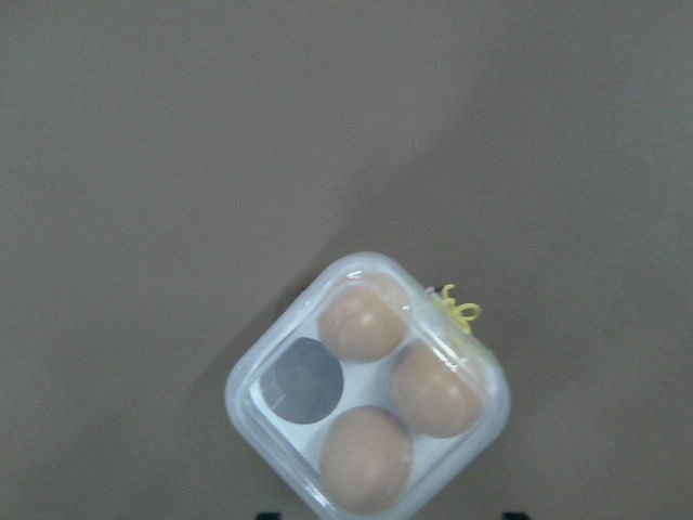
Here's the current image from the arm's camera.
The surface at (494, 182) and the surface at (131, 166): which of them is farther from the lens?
The surface at (131, 166), it's more distant.
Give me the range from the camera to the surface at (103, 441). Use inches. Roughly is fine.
Around 12 inches.
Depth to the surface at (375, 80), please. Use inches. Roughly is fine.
11 inches, roughly.
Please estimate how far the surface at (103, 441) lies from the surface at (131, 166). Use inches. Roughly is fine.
It's about 7 inches.
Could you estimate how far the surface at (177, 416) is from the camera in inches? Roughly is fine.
I'd estimate 12 inches.
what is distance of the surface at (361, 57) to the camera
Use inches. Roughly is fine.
Estimated at 11 inches.
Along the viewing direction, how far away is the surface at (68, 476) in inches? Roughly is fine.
It's about 12 inches away.
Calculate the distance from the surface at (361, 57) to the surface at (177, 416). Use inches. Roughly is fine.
approx 9 inches
